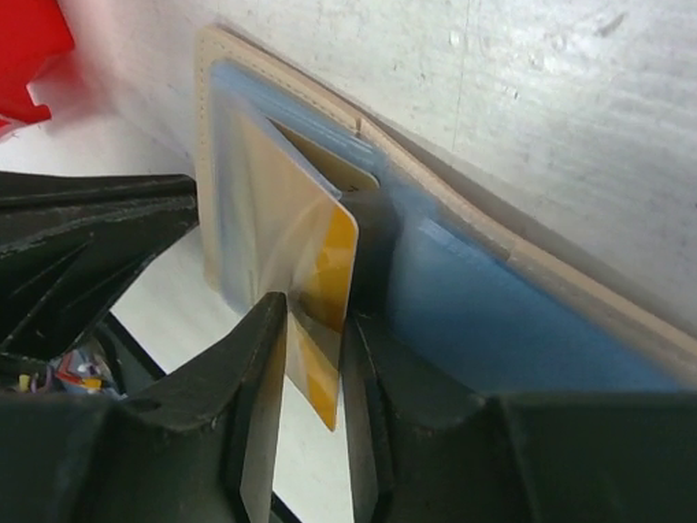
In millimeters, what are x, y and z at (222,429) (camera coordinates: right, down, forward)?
(-14, 19, 61)

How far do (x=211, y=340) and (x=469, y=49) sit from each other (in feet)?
0.67

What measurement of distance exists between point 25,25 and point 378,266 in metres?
0.18

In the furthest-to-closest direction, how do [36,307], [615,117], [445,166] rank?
[36,307] > [445,166] > [615,117]

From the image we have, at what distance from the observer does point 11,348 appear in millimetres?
174

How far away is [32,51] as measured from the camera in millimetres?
202

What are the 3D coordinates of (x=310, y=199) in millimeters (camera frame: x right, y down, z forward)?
(-9, -15, 125)

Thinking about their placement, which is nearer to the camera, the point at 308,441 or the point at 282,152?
the point at 282,152

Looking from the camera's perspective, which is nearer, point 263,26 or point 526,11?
point 526,11

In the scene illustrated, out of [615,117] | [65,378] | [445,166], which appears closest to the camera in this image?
[615,117]

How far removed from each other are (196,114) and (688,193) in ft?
0.42

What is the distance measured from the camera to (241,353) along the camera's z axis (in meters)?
0.10

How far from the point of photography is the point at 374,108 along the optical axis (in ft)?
0.38

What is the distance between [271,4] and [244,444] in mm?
97

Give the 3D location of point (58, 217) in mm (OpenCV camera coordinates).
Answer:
(-88, -14, 159)

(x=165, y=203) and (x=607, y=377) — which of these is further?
(x=165, y=203)

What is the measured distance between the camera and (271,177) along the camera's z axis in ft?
0.45

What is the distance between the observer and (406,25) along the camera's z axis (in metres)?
0.10

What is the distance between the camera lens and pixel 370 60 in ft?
0.36

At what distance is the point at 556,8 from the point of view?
8.0 cm

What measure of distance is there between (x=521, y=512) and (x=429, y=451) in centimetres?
1.3

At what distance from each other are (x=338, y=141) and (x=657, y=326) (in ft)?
0.24

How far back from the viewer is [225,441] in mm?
62
